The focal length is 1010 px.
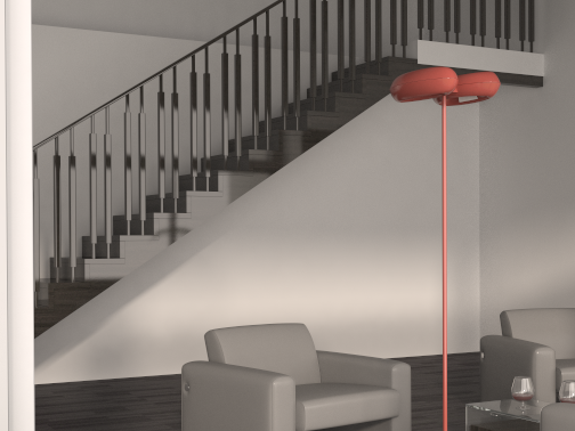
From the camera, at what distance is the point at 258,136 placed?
346 inches

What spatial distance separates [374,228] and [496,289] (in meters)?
1.49

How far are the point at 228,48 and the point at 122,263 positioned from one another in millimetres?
2569

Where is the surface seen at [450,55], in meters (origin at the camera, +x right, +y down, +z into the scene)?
(1.50, -1.47, 9.32)

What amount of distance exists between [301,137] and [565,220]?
280 cm

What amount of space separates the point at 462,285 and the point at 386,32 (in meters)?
3.00

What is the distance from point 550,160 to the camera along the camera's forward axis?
9744 mm

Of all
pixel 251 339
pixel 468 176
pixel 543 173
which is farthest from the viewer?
pixel 468 176

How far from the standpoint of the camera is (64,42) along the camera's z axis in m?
8.66

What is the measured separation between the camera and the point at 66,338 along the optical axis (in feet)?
28.2

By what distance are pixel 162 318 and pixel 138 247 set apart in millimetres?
1305

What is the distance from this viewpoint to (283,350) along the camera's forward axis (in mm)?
5640

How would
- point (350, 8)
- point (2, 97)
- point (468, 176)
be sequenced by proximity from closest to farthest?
point (2, 97) → point (350, 8) → point (468, 176)

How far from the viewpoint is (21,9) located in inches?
69.4

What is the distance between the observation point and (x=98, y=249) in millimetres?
8269

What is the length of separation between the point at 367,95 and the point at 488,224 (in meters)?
2.46

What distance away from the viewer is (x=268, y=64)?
8.45m

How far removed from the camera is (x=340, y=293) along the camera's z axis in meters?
9.87

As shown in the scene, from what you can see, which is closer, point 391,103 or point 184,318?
point 184,318

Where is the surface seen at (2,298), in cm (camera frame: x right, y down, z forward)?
(-47, 14, 168)

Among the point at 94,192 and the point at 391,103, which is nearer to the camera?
the point at 94,192

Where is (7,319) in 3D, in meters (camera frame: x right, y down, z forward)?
(-0.46, 0.17, 1.68)
